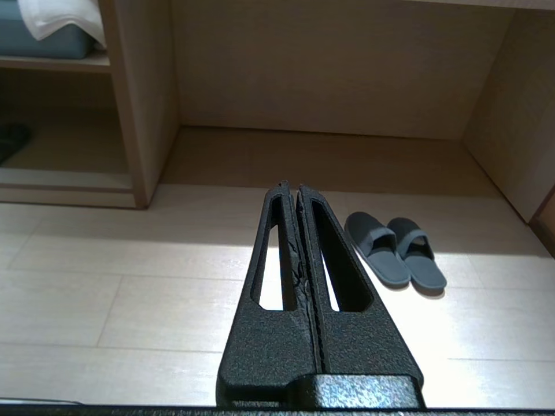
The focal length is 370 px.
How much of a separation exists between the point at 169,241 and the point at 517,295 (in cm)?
92.0

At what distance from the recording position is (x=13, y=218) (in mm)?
1034

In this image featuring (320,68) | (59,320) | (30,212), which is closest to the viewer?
(59,320)

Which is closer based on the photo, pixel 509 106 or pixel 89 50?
pixel 89 50

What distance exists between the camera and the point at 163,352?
0.772 meters

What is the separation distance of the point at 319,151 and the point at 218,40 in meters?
0.538

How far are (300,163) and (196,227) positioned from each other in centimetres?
47.7

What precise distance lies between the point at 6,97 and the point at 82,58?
78.9 cm

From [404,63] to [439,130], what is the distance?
33.0cm

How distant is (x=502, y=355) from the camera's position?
83.2 cm

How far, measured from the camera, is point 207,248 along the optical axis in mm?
1006

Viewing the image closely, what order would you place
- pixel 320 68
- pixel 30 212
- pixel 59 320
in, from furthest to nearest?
pixel 320 68 → pixel 30 212 → pixel 59 320

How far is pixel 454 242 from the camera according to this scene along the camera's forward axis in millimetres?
1098

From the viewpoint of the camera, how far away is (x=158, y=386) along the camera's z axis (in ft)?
2.350

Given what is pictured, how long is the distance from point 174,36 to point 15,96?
26.29 inches

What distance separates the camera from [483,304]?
0.937 metres

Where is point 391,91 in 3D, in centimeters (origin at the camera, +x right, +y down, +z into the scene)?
(43.0, -44.5, 143.4)

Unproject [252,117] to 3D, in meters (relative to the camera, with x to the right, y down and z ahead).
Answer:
(-0.102, -0.362, 1.487)

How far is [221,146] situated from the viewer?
55.32 inches

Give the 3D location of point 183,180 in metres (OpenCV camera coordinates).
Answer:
(-0.312, -0.091, 1.229)

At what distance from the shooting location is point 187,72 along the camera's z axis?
54.07 inches
